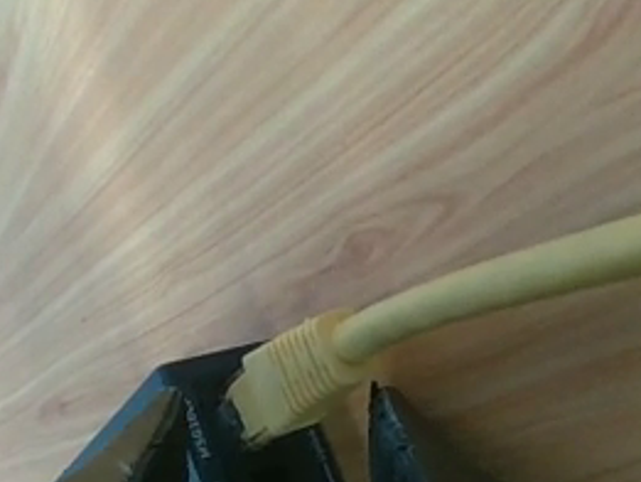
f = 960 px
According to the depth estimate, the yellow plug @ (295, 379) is 13.9 cm from the camera.
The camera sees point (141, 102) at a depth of 20.1 cm.
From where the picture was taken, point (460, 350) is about 13.6 cm away.
